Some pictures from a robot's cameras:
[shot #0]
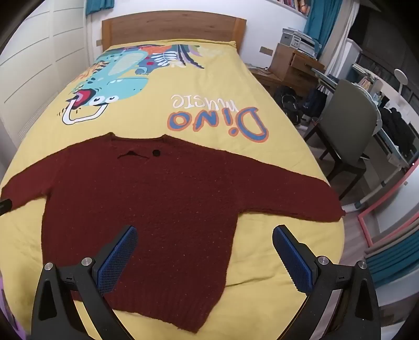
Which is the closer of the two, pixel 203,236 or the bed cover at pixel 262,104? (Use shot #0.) pixel 203,236
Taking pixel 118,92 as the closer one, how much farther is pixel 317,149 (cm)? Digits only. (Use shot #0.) 86.5
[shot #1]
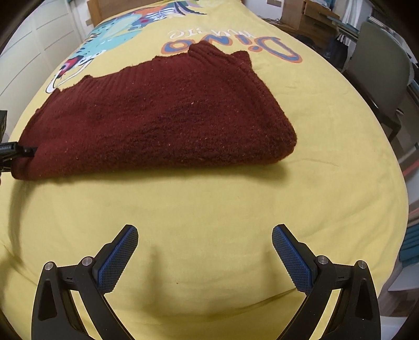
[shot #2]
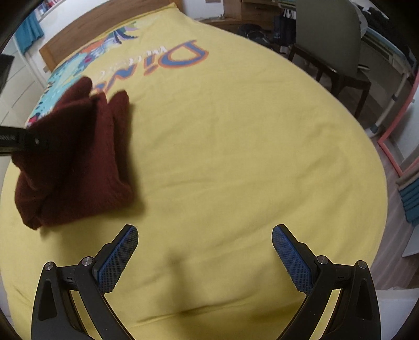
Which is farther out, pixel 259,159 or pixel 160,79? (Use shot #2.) pixel 160,79
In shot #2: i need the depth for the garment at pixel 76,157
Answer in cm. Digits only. 18.7
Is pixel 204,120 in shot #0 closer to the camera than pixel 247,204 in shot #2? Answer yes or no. no
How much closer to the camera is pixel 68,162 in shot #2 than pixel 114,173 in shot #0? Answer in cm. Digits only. 19.0
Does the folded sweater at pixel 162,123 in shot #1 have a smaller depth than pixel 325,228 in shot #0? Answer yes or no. yes
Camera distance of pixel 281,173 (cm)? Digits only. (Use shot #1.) 16.1
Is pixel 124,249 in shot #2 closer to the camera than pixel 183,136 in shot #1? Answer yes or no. yes
